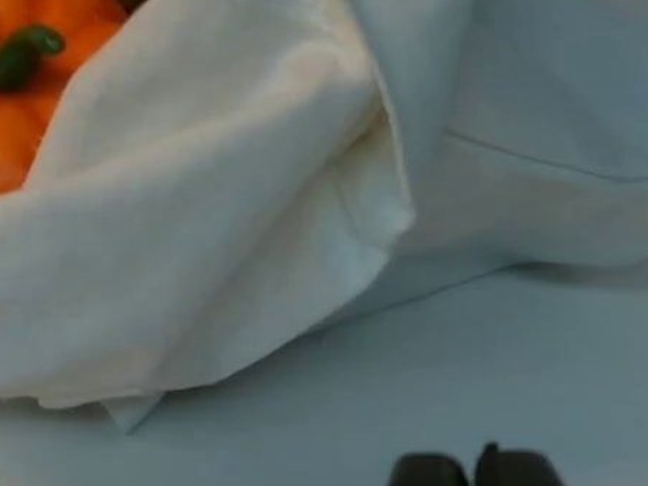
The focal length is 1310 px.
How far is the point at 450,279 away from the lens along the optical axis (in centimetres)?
35.6

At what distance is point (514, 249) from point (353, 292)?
8.8 centimetres

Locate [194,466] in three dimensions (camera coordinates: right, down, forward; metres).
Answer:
(-0.030, 0.051, 0.307)

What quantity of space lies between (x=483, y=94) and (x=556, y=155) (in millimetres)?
27

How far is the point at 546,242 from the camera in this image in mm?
336

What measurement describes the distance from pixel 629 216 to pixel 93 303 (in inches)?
5.64

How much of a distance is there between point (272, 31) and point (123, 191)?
0.040m

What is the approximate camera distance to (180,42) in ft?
0.799

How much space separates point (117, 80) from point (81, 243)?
0.102 feet

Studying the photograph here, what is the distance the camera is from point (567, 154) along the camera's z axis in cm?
29.5

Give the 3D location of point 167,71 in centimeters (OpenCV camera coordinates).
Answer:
(-2.9, -3.2, 24.4)

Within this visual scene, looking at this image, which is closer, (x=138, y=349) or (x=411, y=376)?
(x=138, y=349)

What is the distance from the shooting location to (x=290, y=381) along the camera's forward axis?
330 millimetres

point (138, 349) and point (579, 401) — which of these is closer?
point (138, 349)

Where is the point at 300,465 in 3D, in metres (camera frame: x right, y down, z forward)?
(-0.005, 0.051, 0.307)

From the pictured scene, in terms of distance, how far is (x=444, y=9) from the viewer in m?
0.237

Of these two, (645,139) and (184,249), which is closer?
(184,249)

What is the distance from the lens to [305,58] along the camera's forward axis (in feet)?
0.786

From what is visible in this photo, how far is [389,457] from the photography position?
1.015 feet

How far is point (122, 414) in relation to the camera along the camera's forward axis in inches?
12.18

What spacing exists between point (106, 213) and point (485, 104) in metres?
0.088
